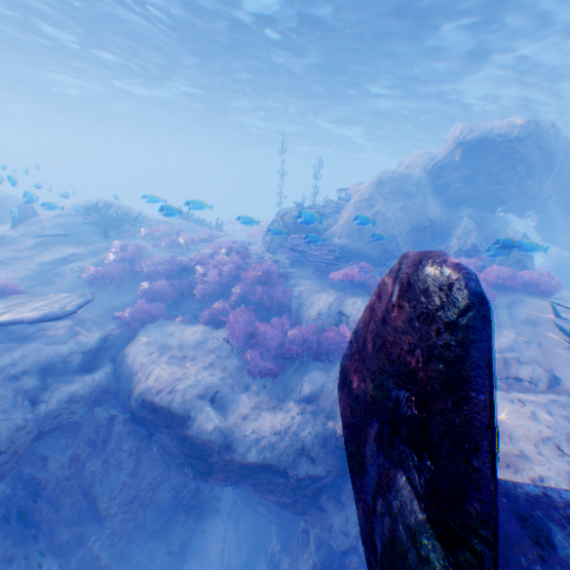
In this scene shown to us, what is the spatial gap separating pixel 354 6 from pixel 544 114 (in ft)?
60.5

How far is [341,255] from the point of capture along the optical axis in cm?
1218

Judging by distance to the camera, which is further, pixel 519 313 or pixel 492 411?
pixel 519 313

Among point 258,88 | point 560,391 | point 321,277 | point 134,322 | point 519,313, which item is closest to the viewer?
point 560,391

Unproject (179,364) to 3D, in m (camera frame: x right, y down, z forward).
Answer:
(-2.96, 2.23, 8.83)

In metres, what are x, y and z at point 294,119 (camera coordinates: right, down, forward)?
(0.95, -16.47, 30.47)

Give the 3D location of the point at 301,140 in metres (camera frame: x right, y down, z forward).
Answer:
(2.10, -18.45, 39.27)

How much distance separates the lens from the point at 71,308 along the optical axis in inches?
304

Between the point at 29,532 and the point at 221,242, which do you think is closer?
the point at 29,532

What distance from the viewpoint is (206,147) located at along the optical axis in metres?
52.1

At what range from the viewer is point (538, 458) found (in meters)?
4.26

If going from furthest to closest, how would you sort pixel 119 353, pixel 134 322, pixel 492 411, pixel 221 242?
1. pixel 221 242
2. pixel 134 322
3. pixel 119 353
4. pixel 492 411

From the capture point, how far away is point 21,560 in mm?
6988

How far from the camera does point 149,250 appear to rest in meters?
14.3

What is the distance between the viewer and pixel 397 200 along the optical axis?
553 inches

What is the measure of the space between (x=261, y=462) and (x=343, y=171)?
61.4 metres

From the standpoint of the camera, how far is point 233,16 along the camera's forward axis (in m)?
14.8

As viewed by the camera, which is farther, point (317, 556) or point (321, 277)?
point (321, 277)

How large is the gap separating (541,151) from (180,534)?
776 inches

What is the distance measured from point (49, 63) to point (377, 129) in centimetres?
2817

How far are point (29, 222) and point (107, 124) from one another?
36.3 metres

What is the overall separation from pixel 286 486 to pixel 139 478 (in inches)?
162

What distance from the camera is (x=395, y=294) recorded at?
95.2 inches
